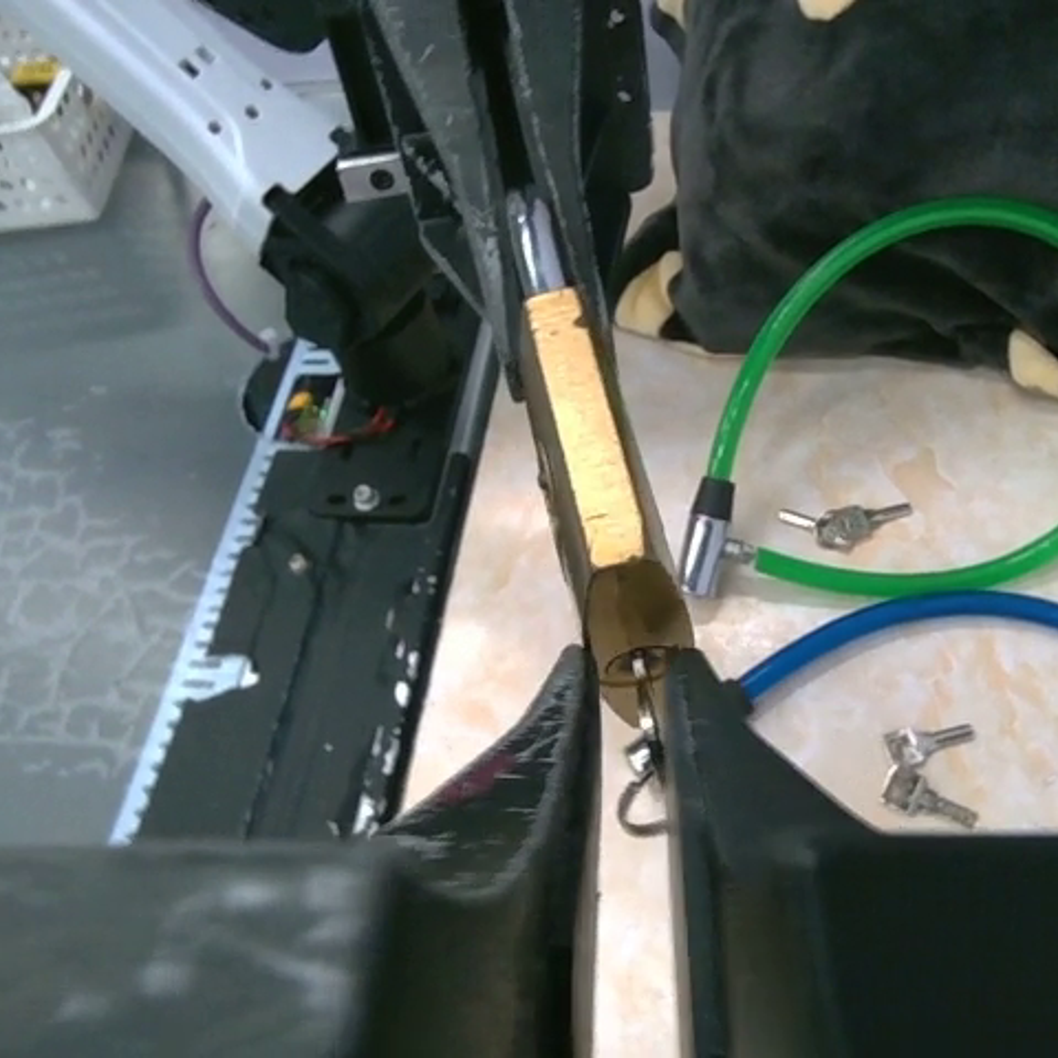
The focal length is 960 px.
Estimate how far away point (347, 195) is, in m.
0.433
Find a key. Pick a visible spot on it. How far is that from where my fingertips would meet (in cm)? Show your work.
Where the fingertips would meet: pixel (645, 667), depth ≈ 14.9 cm
Key: pixel (913, 743), depth ≈ 42.7 cm
Ahead = object depth − fingertip depth = 42.7 − 14.9 = 27.8 cm
Right of the fingertips ≈ 11.3 cm
Down from the fingertips ≈ 7.3 cm
Distance = √(ahead² + right² + down²) = √(27.8² + 11.3² + 7.3²) = 30.9 cm
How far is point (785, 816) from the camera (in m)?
0.082
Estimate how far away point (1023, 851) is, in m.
0.035
